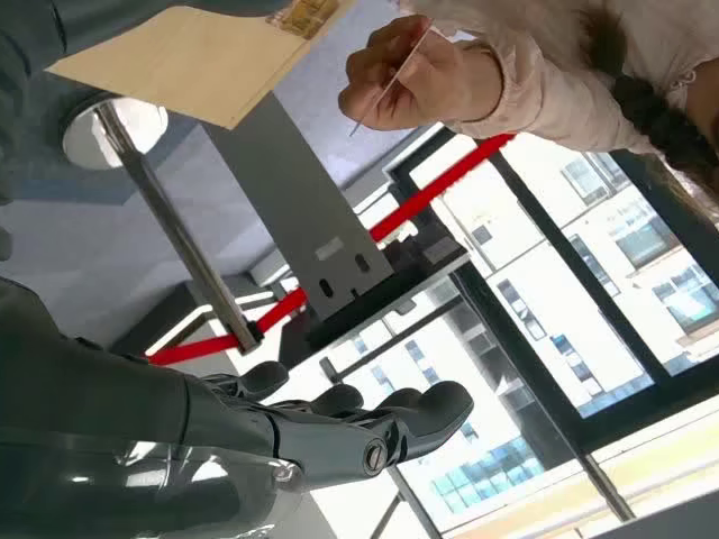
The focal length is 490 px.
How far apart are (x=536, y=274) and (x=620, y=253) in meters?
0.50

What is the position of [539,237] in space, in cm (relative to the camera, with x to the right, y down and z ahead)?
(117.9, -20.9, 323.2)

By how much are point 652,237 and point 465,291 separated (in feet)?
3.79

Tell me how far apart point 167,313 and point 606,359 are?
2.81 m

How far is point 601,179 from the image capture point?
310.0 centimetres

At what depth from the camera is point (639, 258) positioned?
301.1 cm

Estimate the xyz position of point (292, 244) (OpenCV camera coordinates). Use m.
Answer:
(-0.161, -0.060, 1.152)

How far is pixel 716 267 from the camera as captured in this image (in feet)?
9.31

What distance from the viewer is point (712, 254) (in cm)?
284.5

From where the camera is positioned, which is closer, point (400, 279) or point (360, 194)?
point (400, 279)

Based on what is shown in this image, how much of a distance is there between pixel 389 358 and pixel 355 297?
254.1 centimetres

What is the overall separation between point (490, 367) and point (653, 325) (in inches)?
39.78

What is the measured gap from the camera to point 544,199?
320.7 centimetres

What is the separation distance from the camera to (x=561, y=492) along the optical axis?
10.486 ft

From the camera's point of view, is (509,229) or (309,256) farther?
(509,229)

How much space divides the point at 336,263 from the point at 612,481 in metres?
2.92

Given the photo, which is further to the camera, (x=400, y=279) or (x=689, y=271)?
(x=689, y=271)

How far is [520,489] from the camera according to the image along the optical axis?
3282 mm

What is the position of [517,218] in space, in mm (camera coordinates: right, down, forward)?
(1057, -343, 3310)

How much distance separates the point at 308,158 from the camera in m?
1.19

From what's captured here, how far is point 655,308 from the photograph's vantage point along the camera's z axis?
297.2 cm
